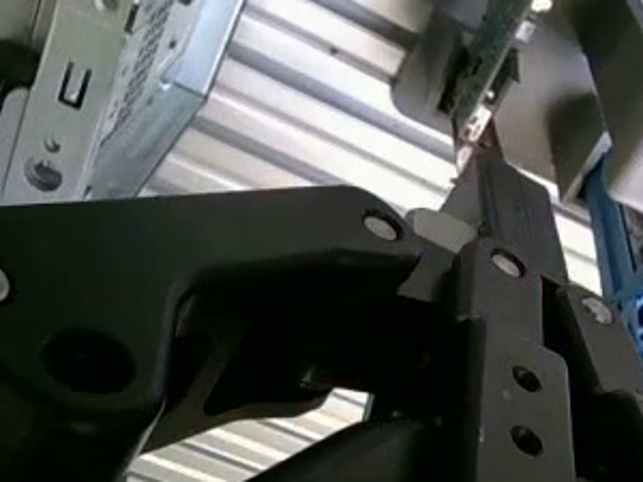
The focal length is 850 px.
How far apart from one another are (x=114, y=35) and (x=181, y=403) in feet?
0.402

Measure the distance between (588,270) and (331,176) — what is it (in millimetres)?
134

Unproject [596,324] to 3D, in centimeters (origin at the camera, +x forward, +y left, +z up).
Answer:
(11.8, -4.0, -1.2)

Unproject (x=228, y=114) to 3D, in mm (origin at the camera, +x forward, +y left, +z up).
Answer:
(391, 40, 57)

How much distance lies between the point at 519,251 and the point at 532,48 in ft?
0.793

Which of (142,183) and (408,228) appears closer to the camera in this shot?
(408,228)

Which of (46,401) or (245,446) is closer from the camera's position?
(46,401)

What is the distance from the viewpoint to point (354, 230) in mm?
112

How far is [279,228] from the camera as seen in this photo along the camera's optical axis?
103 millimetres

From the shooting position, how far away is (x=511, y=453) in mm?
77

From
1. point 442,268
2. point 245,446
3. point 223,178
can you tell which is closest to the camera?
point 442,268

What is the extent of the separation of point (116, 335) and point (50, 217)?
1.7 cm

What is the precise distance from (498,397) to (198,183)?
0.340 m

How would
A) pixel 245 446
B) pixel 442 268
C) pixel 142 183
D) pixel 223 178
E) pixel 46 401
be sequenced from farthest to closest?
pixel 245 446, pixel 223 178, pixel 142 183, pixel 442 268, pixel 46 401

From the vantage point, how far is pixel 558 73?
1.139 ft

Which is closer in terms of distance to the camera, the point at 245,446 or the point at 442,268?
the point at 442,268

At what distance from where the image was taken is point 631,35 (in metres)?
0.289

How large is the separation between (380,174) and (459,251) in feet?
0.901

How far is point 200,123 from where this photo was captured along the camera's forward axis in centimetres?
39.5

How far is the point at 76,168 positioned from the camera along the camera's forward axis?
0.708ft

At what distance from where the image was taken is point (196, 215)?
98 mm

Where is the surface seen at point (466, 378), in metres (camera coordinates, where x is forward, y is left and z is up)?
(0.087, -0.015, -0.014)

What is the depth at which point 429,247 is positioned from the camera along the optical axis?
0.125m
